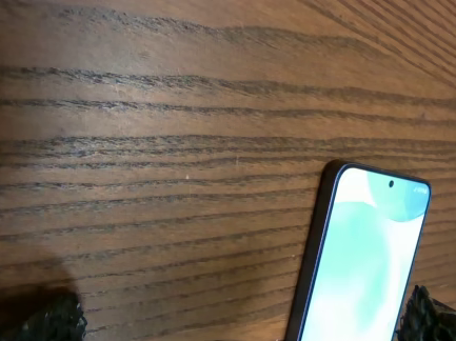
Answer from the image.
Prompt: Can you tell me the distance from the gripper's fingers to the phone at x=371, y=205? [inches]
Response: about 3 inches

